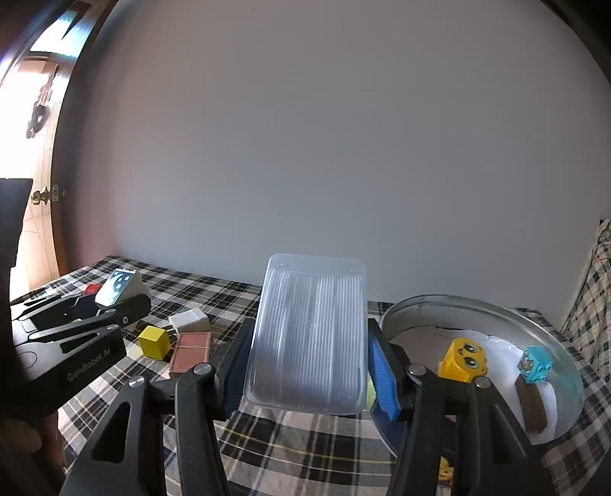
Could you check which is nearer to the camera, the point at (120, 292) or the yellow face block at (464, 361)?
point at (120, 292)
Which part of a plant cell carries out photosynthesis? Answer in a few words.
The chloroplast
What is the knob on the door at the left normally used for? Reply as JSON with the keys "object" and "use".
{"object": "door knob", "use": "opening and closing the door"}
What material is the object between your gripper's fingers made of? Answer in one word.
Plastic
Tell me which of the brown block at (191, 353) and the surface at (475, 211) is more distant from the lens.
surface at (475, 211)
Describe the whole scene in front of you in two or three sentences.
A gripper is in front of a surface covered with dark and white checked fabric, with a clear plastic object between its fingers. Small coloured blocks lie on the left, and a round metal pan with a few small items sits on the right. Behind is a plain pale wall, with a wooden door open at the left.
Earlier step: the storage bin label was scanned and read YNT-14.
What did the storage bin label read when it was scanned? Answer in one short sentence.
The storage bin label read YNT-14.
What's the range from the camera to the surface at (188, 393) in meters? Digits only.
0.060
